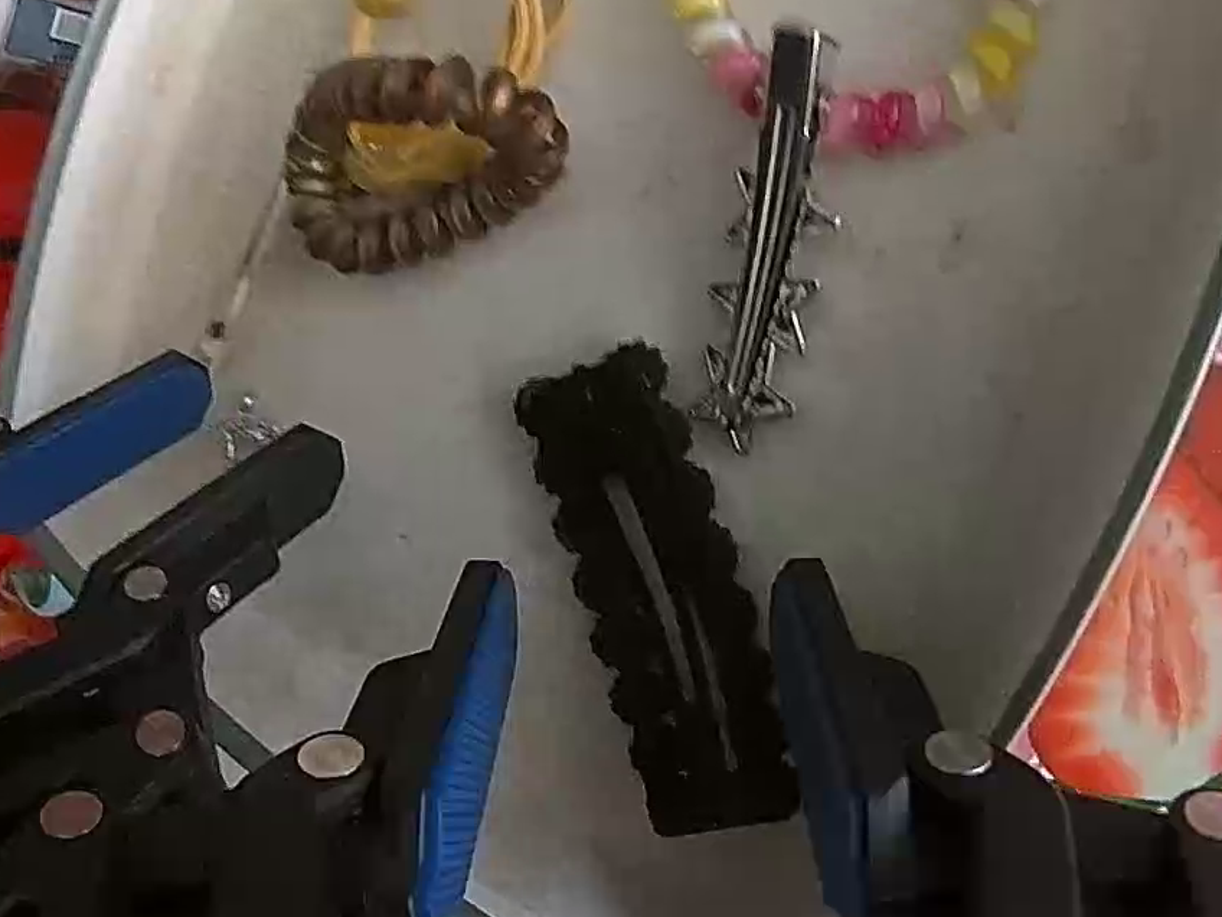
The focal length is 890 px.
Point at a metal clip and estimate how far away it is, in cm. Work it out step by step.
Location: (770, 296)
Edges: (730, 441), (826, 39)
Size in the image = √((826 - 730)² + (441 - 39)²) = 413 px
Actual size ≈ 6.1 cm
Depth = focal length · actual size / size in the image = 890 · 6.1 / 413 = 13.1 cm
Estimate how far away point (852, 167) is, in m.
0.129
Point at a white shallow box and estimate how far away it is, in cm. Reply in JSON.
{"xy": [1025, 296], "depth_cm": 12.0}
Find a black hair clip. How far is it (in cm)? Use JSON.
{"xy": [673, 633], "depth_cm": 13.8}
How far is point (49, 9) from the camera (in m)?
0.439
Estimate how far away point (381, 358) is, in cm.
16.2
